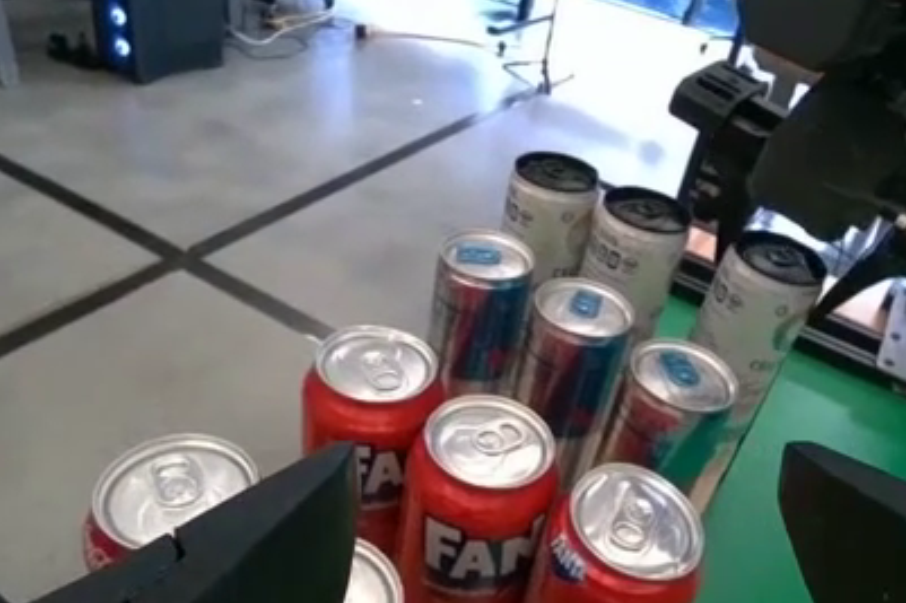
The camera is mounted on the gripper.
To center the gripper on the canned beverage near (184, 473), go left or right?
left
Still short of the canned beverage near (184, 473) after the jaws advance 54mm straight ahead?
yes
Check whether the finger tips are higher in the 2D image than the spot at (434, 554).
yes
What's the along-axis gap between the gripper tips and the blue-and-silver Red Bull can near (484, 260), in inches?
11.5in
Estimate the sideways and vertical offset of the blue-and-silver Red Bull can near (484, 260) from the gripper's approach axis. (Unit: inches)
0.9in left, 1.4in down
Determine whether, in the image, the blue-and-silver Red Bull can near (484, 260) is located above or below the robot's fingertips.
above
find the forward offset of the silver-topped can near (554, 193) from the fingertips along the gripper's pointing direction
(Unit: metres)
0.347m
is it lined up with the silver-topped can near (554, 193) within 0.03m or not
yes
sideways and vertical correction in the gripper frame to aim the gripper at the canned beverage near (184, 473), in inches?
4.9in left, 2.9in down
